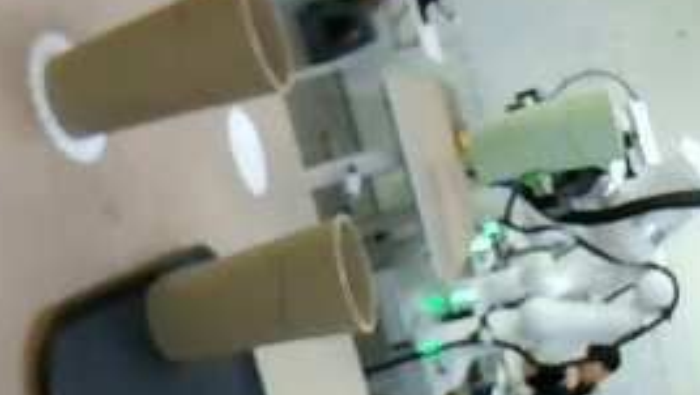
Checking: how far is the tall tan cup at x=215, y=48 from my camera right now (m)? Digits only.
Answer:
0.590
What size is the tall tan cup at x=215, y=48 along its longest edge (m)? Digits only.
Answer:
0.176
